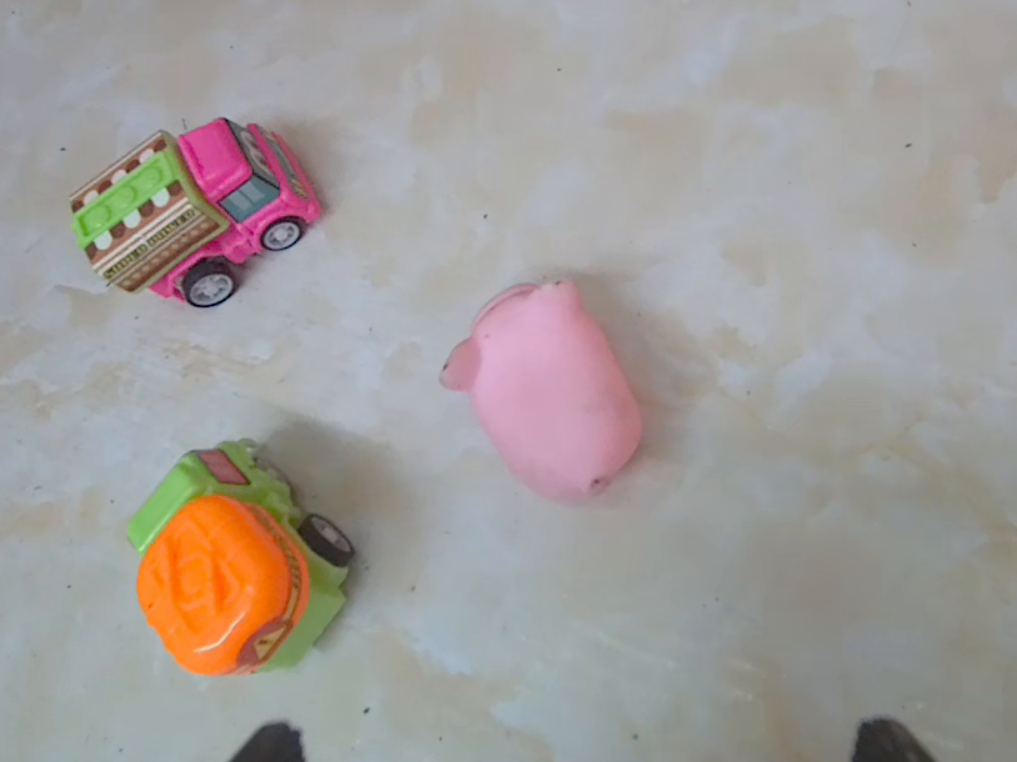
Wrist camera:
<question>A point further along the ray from the pink truck past the pink pig lies on which side of the pink pig, right or left?
A: right
B: left</question>
<answer>A</answer>
<question>Which side of the pink truck, right or left from the camera's view, is farther from the pink pig for a hand to reach in?
A: right
B: left</question>
<answer>B</answer>
